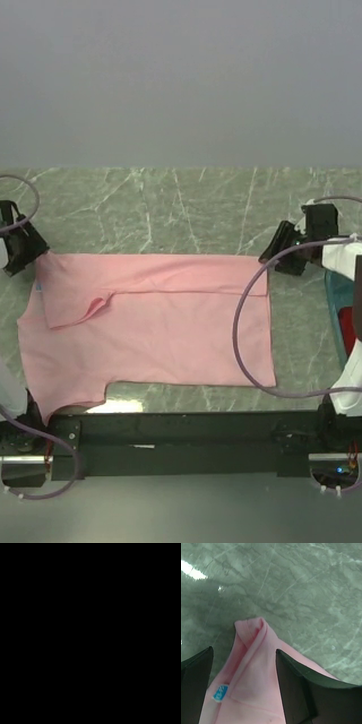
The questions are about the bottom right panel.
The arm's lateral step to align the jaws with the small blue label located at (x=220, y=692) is 3 cm left.
